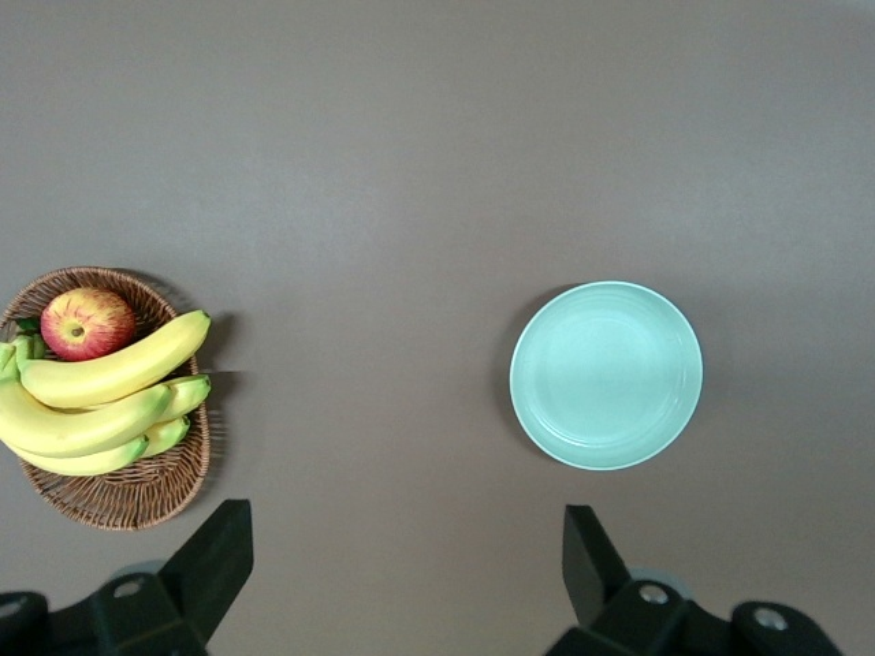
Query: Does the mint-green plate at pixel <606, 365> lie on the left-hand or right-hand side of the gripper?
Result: right
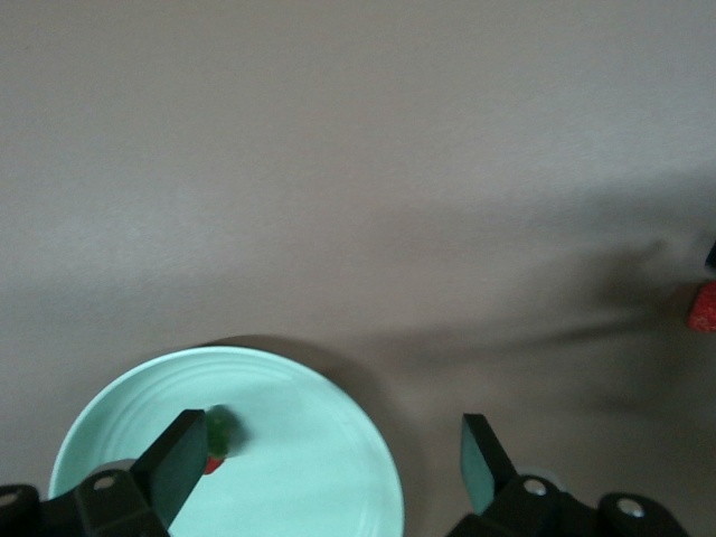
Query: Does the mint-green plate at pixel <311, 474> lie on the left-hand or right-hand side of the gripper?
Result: left
